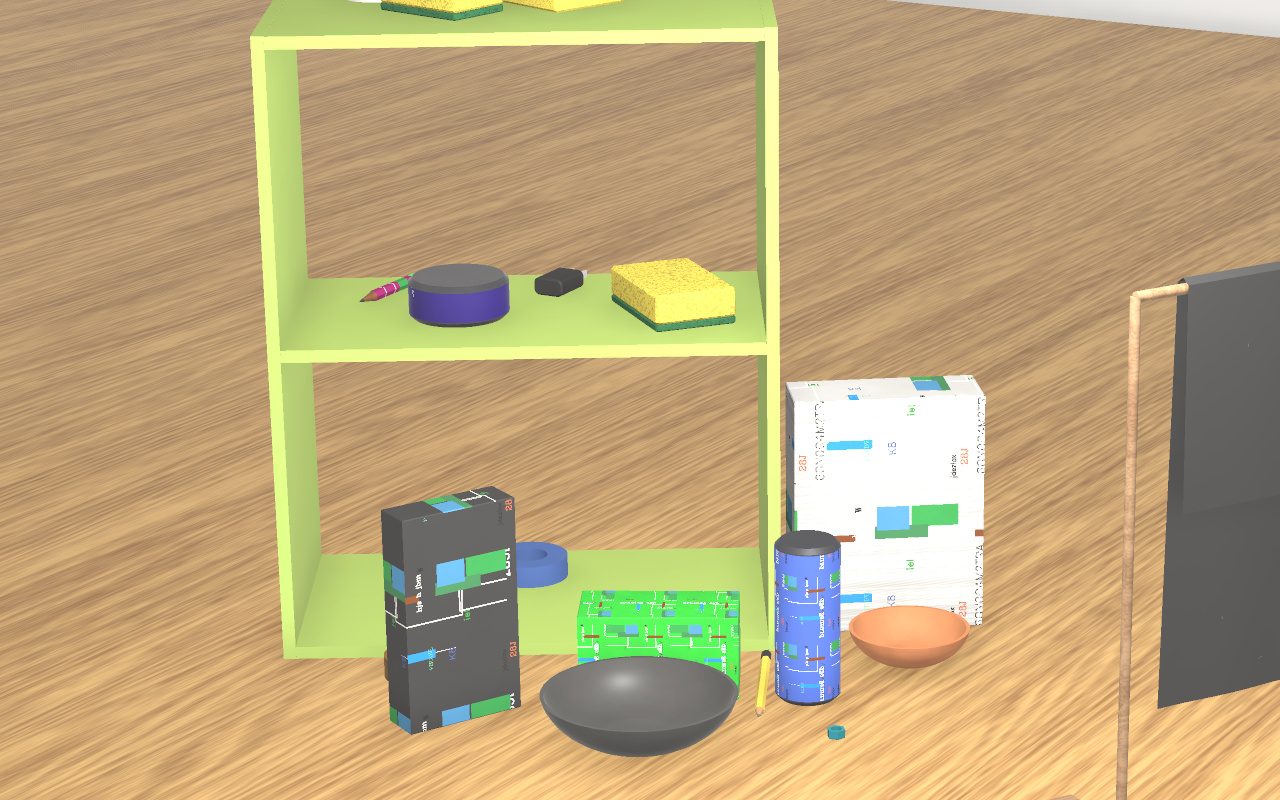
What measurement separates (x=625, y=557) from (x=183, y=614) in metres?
0.398

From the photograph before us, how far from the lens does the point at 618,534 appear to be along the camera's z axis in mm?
2975

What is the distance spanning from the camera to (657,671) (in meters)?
2.572

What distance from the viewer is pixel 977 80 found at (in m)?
4.954

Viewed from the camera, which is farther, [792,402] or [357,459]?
[357,459]

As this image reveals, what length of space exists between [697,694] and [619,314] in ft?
1.137

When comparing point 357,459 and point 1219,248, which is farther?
point 1219,248

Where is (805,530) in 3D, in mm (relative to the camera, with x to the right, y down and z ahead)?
(133, 105, 2575)

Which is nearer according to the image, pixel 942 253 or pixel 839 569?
pixel 839 569

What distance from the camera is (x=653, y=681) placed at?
2570mm

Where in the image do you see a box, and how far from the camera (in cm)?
(451, 608), 252.2 cm

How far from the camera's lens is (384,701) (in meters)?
2.598

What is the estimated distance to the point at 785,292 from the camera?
3.782 meters

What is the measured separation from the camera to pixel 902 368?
3.474m

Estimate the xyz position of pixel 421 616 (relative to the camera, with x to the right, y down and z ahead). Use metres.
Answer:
(-0.171, 0.169, 2.508)

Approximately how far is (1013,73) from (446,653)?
2674 mm

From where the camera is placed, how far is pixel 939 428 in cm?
268.2

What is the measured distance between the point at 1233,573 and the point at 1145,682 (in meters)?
0.325
